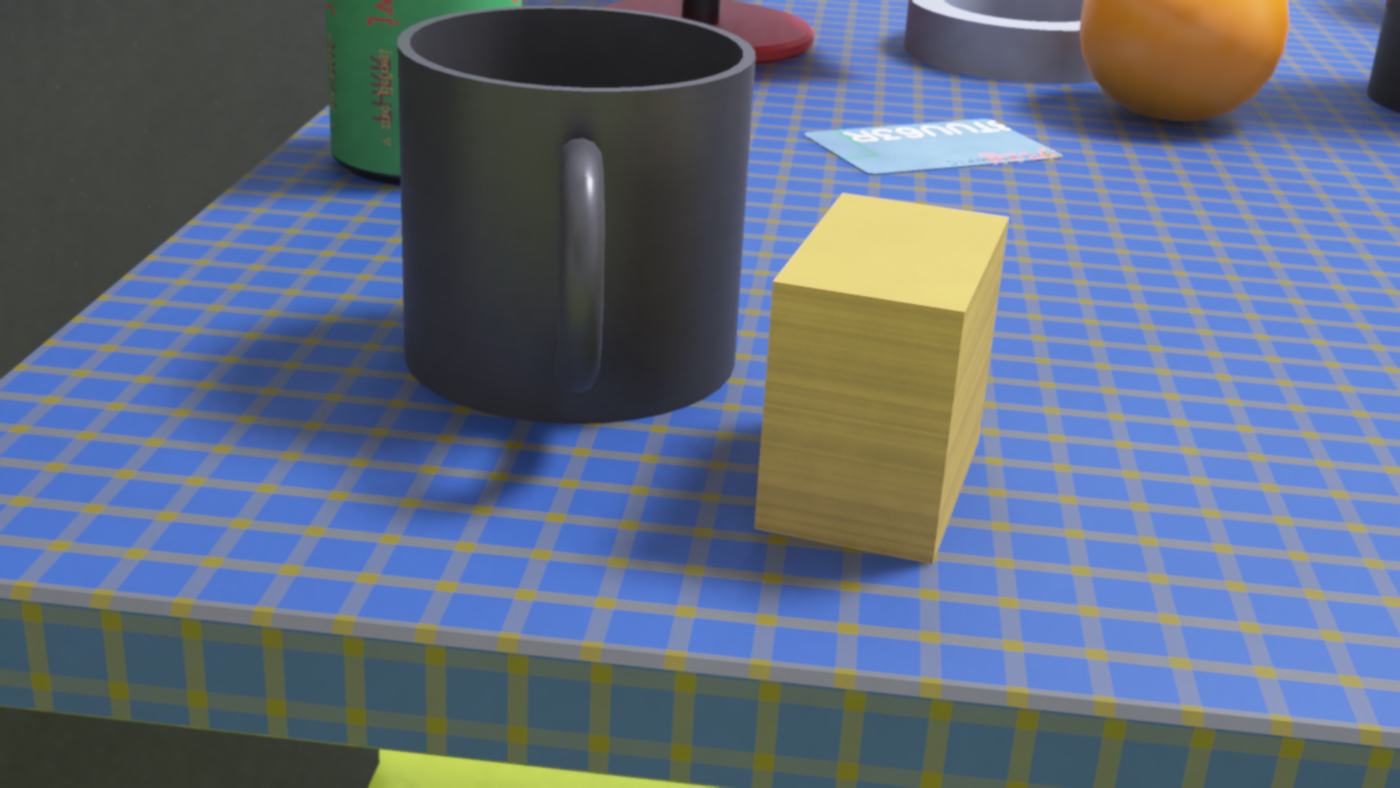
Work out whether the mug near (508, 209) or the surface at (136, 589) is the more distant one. the mug near (508, 209)
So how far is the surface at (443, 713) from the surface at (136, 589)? approx. 6.6 centimetres
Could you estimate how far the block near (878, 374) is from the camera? approx. 35.1 centimetres
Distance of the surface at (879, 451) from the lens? approx. 35.8 centimetres
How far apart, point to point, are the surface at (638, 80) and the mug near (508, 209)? approx. 8.6 centimetres
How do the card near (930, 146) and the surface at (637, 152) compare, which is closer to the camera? the surface at (637, 152)
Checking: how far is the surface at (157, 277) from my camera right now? approx. 49.0 centimetres
